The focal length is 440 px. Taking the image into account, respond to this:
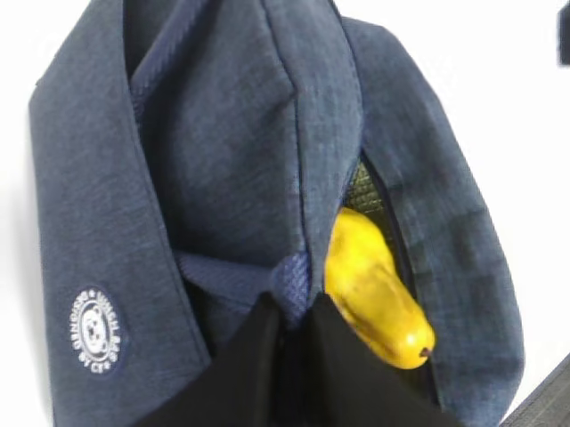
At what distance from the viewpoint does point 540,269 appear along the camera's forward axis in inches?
16.04

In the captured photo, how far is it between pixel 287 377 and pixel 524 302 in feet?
1.173

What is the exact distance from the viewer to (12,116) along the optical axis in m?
0.274

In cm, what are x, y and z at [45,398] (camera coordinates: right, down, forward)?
(-12.9, 10.7, 23.7)

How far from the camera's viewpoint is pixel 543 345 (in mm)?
383

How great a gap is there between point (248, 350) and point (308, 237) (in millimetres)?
33

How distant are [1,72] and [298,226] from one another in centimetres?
26.9

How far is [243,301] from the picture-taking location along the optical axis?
119 millimetres

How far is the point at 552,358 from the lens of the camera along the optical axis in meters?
0.382

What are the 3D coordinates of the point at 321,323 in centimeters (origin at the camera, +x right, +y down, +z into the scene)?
(0.8, 2.8, 9.9)

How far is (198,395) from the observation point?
7.0 centimetres

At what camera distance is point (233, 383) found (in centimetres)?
7.3

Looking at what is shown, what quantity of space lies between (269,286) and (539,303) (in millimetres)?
374

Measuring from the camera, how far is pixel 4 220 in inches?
10.18

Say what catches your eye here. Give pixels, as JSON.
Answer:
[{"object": "pear", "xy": [369, 284]}]
